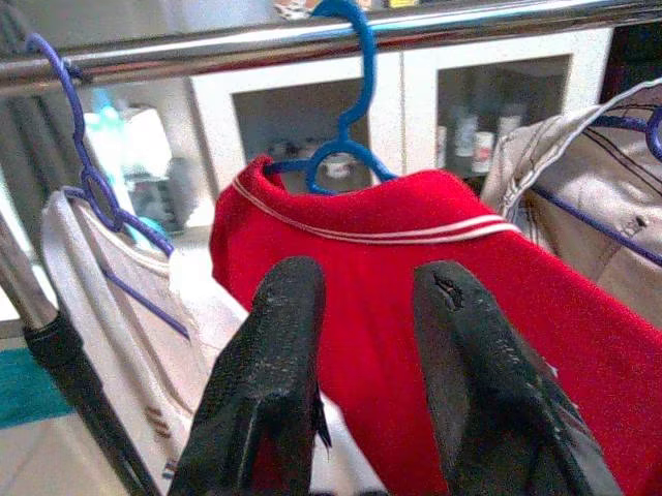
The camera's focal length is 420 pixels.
<question>how far away is the spot at (455, 472) from the camera in this shot</question>
<answer>Approximately 6.8 cm</answer>
<question>Tell me: the spot at (295, 285) or the spot at (622, 179), which is nearer the camera?</question>
<answer>The spot at (295, 285)</answer>
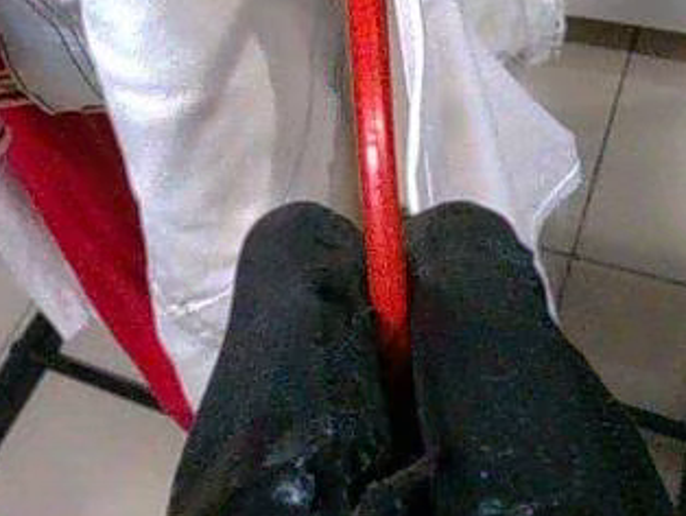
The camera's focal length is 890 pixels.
<question>how far away is the spot at (208, 81) from the camera in this shot</question>
<answer>Approximately 22.9 cm</answer>
<question>Tell me: the spot at (219, 110) or the spot at (634, 95), which is nearer the camera?</question>
<answer>The spot at (219, 110)</answer>
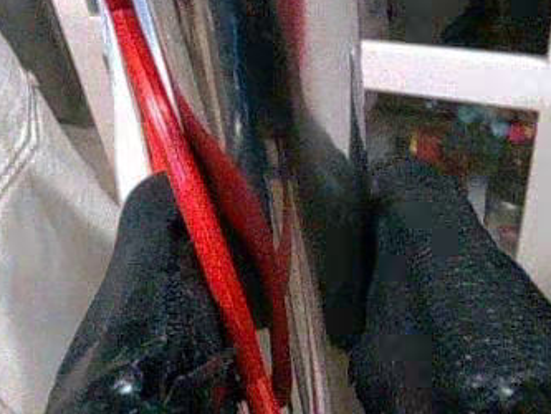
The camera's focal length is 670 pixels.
<question>how far away is the spot at (493, 90) from the camera in this shot</question>
<answer>Approximately 72.1 cm</answer>
